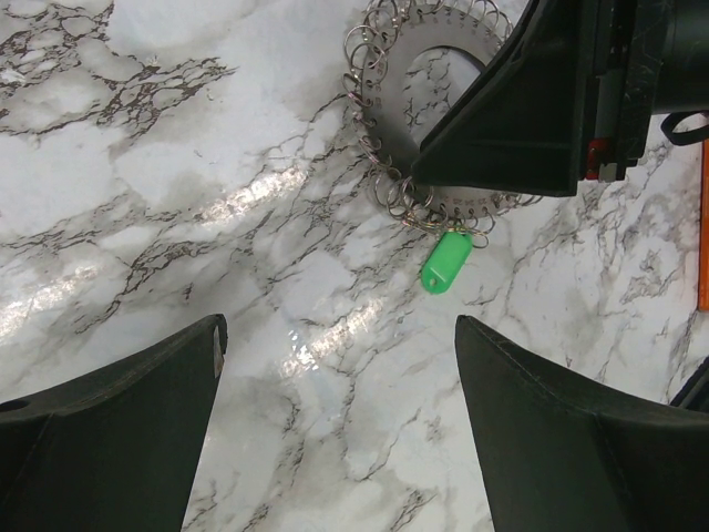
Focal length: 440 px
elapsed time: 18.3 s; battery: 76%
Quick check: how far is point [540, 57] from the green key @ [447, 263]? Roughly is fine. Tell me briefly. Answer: My estimate is 13 centimetres.
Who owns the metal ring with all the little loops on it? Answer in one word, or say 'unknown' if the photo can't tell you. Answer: Unknown
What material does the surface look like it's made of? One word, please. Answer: Marble
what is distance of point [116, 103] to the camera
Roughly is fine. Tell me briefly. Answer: 19 centimetres or so.
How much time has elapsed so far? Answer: 18.3 seconds
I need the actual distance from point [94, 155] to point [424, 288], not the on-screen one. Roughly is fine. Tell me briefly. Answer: The distance is about 19 centimetres.
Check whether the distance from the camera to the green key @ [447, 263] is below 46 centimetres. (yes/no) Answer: Yes.
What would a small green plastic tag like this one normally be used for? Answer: It is normally used to label or identify something, such as a key.
